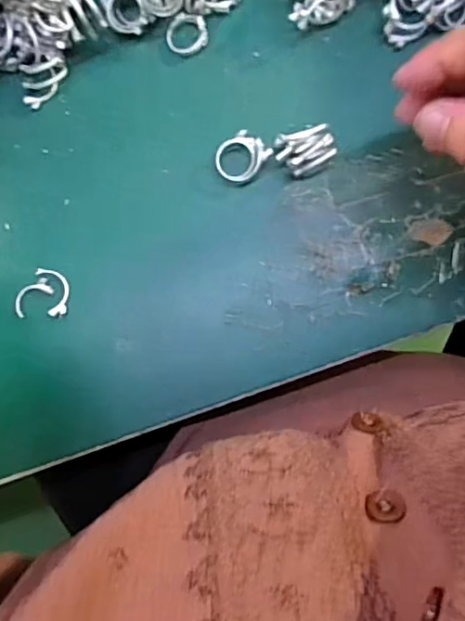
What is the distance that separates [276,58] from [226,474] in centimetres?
23.0

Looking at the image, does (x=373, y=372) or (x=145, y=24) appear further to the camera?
(x=373, y=372)

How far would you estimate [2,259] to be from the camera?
0.310 meters

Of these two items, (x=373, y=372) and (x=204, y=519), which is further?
(x=373, y=372)

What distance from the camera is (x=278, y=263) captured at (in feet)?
1.005

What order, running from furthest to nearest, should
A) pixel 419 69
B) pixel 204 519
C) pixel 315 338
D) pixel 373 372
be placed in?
pixel 373 372
pixel 315 338
pixel 419 69
pixel 204 519

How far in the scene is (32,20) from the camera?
29.1 centimetres

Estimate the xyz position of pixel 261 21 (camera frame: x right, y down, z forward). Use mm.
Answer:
(14, -159, 314)

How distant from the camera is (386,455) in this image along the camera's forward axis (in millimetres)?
215

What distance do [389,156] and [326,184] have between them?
0.036 meters

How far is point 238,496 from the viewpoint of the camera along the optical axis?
18.7 centimetres

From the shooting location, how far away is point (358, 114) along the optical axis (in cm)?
30.9

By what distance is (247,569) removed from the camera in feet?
0.530

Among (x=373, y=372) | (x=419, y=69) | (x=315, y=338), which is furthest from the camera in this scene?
(x=373, y=372)

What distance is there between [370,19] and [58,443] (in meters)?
0.287

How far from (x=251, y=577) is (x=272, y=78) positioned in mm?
257

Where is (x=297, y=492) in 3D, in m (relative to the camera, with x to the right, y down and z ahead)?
(0.021, 0.061, 0.188)

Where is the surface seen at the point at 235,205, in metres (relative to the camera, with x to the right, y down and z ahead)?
(0.000, -0.058, 0.311)

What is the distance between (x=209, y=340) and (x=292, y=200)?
8.9 cm

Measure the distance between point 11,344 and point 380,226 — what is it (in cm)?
21.2

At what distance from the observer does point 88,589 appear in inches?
5.94

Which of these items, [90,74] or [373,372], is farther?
[373,372]

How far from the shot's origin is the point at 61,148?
1.029ft
